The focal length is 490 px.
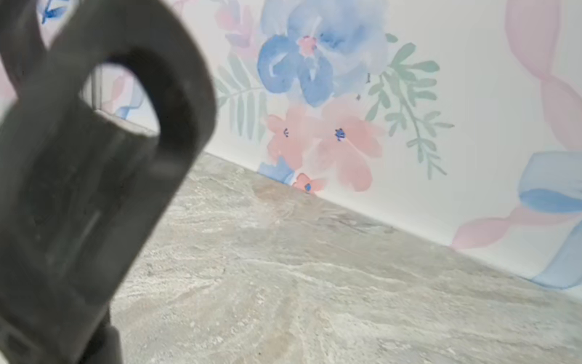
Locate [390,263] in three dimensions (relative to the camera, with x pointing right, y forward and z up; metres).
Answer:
(0.083, 0.495, -0.071)

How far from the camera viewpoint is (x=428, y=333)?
1.351 feet

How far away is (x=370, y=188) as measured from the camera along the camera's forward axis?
609 mm

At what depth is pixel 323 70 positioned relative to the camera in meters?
0.612

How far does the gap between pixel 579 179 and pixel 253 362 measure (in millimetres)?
329

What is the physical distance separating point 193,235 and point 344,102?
232 mm

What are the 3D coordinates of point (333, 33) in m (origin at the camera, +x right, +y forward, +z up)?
(0.035, 0.598, 0.146)

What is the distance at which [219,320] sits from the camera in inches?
14.50

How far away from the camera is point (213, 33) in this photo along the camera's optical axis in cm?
67.6

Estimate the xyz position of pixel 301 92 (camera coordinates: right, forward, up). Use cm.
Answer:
(0.4, 63.1, 9.6)

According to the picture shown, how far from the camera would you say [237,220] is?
1.702 ft

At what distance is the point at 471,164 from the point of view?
1.824 ft

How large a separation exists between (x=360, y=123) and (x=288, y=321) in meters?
0.275

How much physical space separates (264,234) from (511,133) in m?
0.229

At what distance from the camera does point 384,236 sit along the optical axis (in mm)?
540

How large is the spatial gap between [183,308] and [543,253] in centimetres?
34.3

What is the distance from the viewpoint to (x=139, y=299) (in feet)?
1.204

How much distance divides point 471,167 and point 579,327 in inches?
6.30
